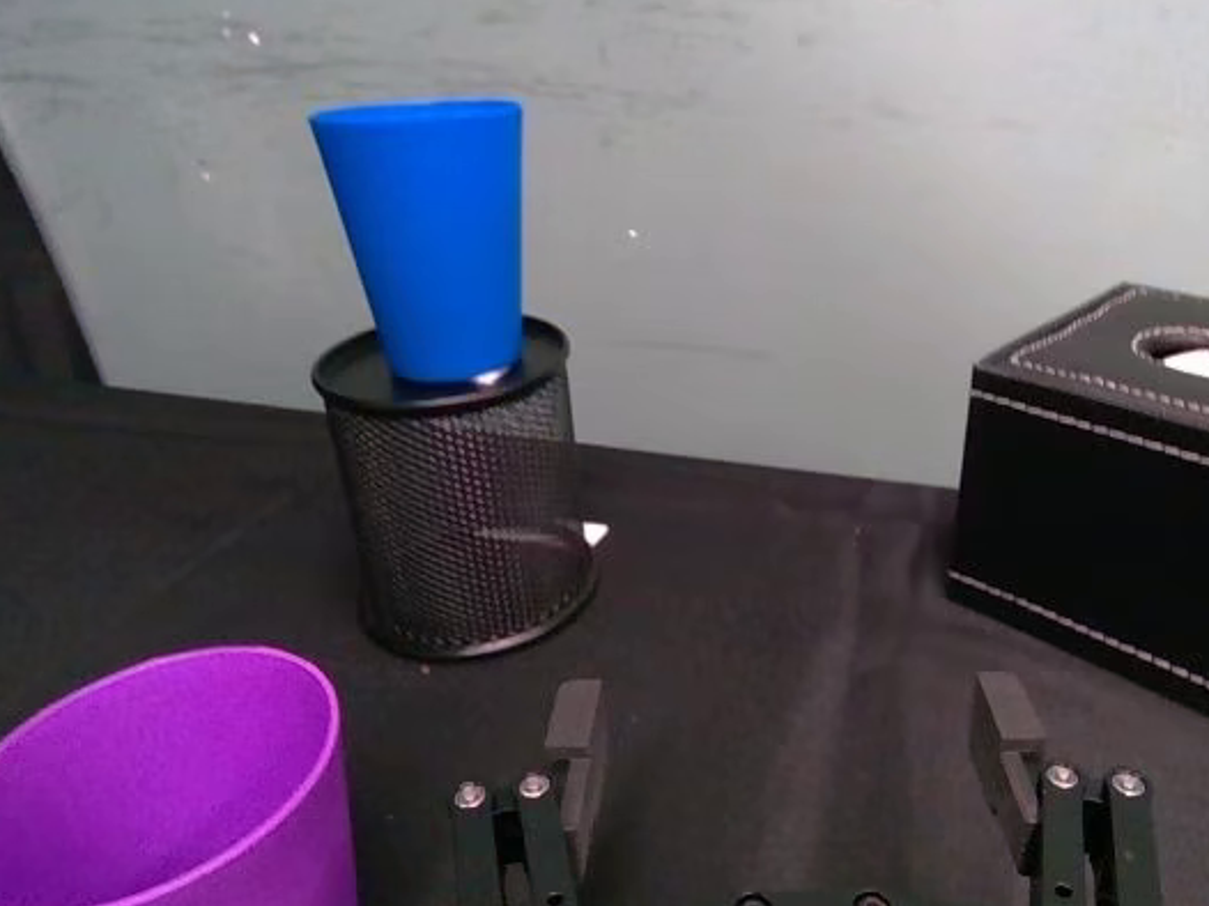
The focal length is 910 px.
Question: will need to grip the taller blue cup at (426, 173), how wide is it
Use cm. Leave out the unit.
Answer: 5.1

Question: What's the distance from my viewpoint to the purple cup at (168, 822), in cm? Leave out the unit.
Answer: 19.8

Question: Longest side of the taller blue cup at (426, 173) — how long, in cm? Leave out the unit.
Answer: 9.5

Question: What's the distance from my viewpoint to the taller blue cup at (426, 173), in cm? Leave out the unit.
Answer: 25.6

